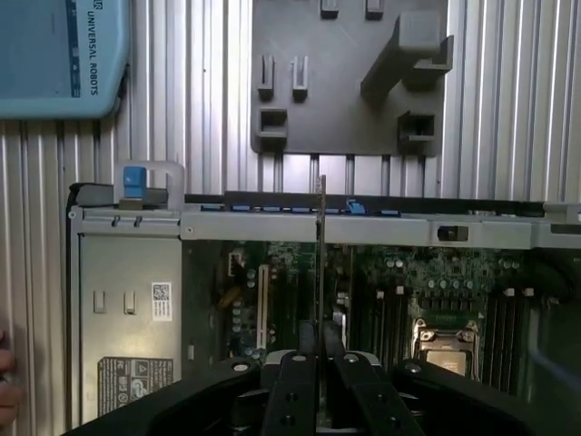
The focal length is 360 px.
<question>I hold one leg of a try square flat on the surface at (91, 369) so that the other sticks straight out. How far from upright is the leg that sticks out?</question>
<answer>3°</answer>
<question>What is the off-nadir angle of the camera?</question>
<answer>3°</answer>
